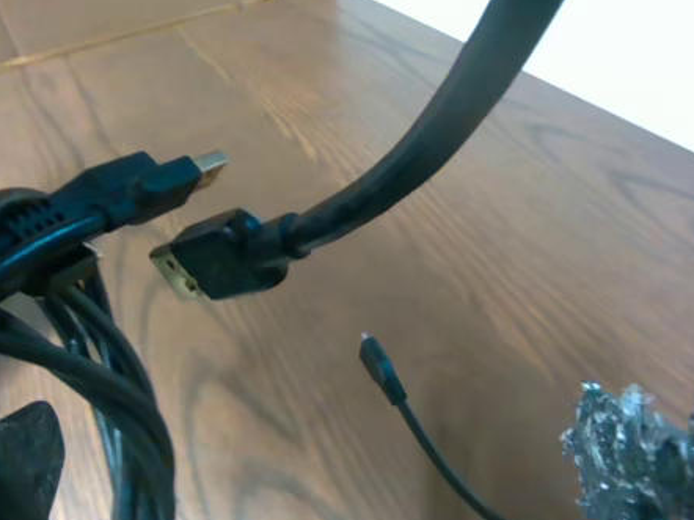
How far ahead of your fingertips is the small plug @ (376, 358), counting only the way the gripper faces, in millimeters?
About 266 millimeters.

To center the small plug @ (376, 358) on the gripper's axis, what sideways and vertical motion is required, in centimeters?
It's 5.3 centimeters to the right and 15.9 centimeters down.

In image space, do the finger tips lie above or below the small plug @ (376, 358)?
In the image, the finger tips are below the small plug @ (376, 358).

